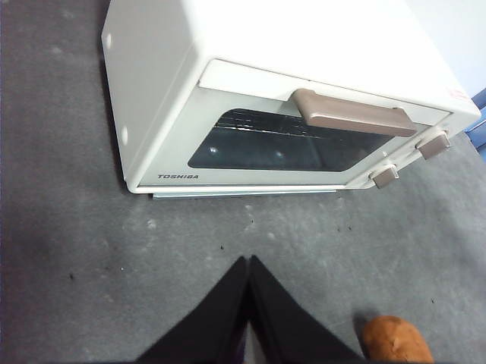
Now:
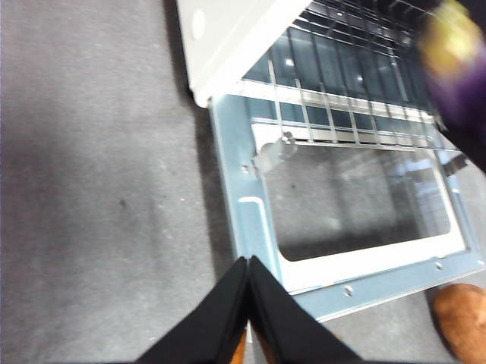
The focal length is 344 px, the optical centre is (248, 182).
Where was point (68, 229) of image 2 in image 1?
[27, 301]
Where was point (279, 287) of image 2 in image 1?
on the gripper
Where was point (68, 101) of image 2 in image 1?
[29, 202]
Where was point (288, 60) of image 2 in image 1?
[210, 147]
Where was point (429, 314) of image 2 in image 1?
[358, 346]
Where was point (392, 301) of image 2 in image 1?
hidden
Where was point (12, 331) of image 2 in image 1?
out of view
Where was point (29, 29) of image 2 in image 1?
out of view
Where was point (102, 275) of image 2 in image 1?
[54, 336]
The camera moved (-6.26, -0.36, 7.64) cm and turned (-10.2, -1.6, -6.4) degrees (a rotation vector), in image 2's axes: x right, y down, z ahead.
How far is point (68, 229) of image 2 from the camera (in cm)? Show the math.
In image 1: (27, 301)
Lens distortion: small
Corrected for the turn = (27, 301) rotated by (10.2, 1.6, 6.4) degrees = (40, 211)
Parallax in x = 40 − 68 = -28 px
Pixels from centre = 40 − 248 = -208 px
Depth = (focal length × move right − pixels from centre × move ahead) / parallax = (344 × (-6.26) − (-208) × 7.64) / (-28) = (-2153.44 − (-1589.12)) / (-28) = -564.32 / (-28) = 20.2 cm
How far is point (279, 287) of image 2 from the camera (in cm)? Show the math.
In image 1: it moves with the camera, so can't triangulate
Depth by eye ≈ 9.4 cm
